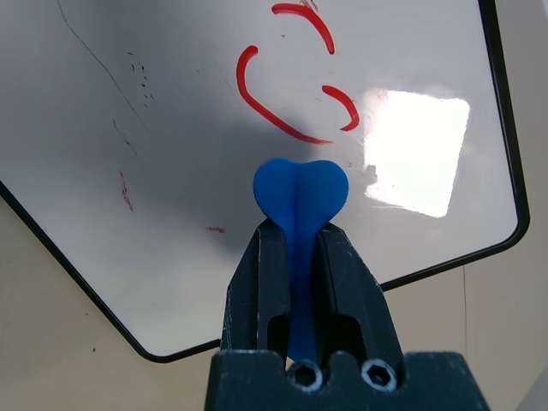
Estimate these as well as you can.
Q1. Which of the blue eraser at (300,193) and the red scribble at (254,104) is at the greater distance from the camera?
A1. The red scribble

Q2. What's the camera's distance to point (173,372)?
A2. 190 mm

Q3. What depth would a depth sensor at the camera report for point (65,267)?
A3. 162 mm

